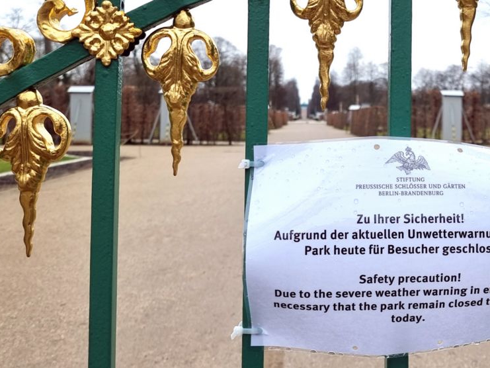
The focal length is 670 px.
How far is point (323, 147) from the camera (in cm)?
62.3
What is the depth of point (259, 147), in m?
0.615
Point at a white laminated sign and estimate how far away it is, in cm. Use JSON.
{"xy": [405, 243], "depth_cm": 60.6}
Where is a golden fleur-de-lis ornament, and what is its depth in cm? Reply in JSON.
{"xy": [30, 149], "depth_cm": 60.3}
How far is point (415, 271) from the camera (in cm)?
60.9
